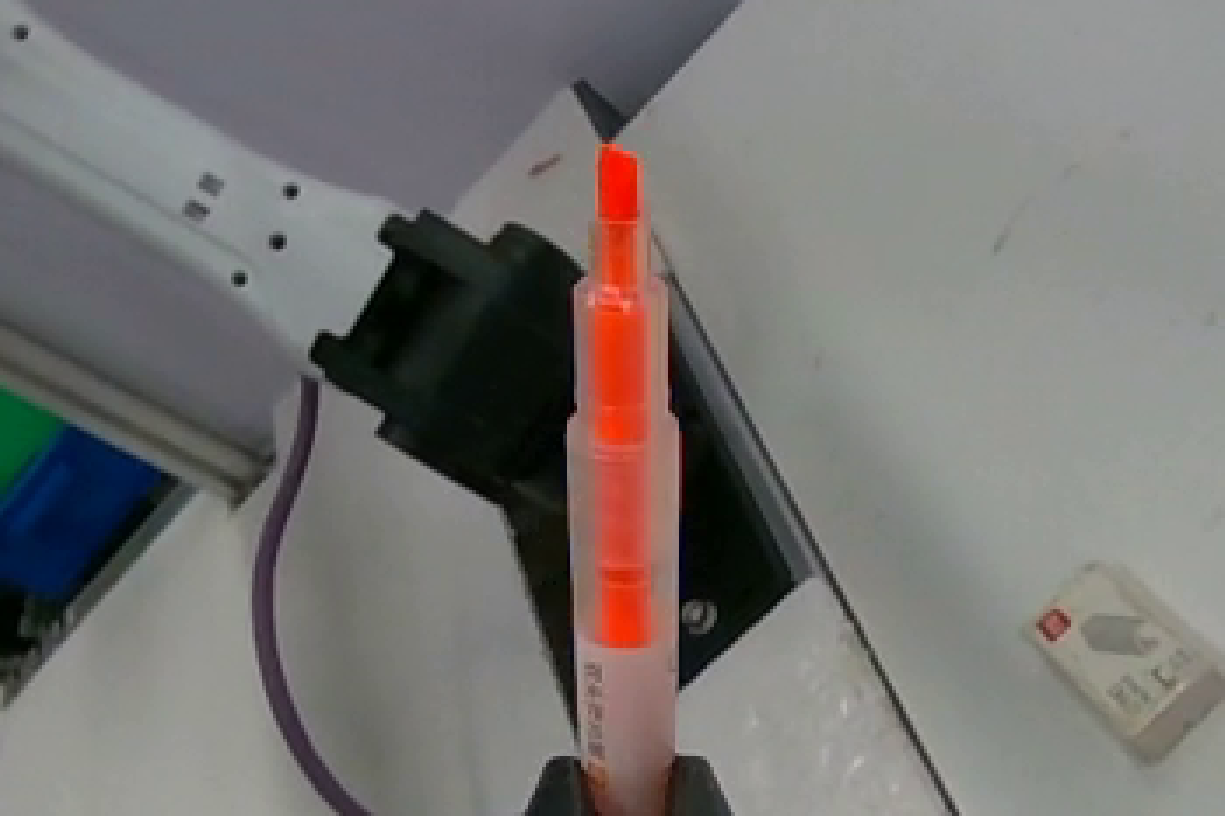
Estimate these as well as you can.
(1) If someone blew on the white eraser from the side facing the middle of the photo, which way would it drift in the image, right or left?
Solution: right
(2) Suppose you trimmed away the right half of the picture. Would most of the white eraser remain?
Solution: no
